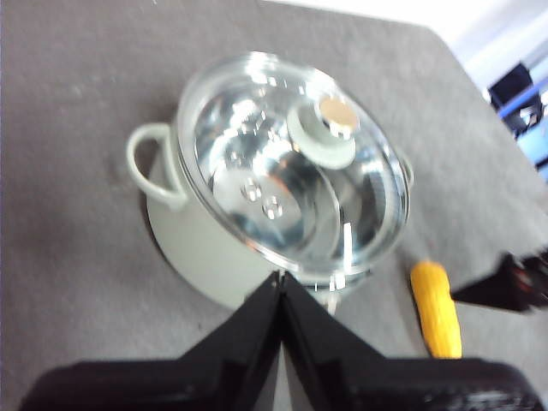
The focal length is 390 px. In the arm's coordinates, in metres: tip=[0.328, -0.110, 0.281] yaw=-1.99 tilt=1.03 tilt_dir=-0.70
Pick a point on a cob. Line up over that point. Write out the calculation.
Cob: pixel (435, 306)
Spot straight below the gripper: (154, 402)
Offset right in the picture ≈ 0.317 m
Offset up in the picture ≈ 0.121 m
Picture right, in the arm's axes = (cos(yaw), sin(yaw)) = (cos(-1.99), sin(-1.99)) = (-0.407, -0.913)
Picture up, in the arm's axes = (-sin(yaw), cos(yaw)) = (0.913, -0.407)
Move = offset right · picture right + offset up · picture up = 0.317 · (-0.407, -0.913) + 0.121 · (0.913, -0.407) = (-0.019, -0.339) m
Goal = tip + move = (0.328, -0.110) + (-0.019, -0.339) = (0.309, -0.449) m
Length of the move = √((-0.019)² + (-0.339)²) = 0.340 m
Lined up already (within 0.02 m)? 0.340 ≥ 0.02, so no
